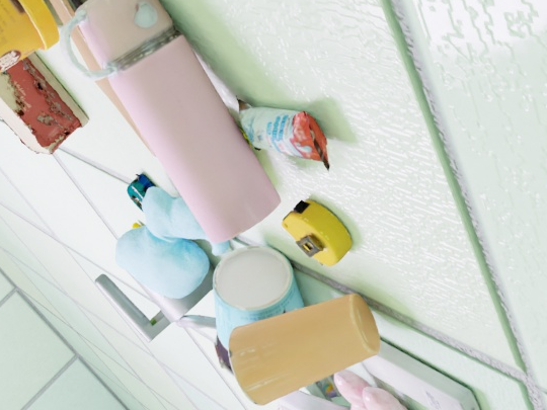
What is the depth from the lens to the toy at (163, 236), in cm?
102.1
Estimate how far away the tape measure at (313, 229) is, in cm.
76.3
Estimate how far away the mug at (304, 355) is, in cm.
84.4
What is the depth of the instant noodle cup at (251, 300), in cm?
93.9
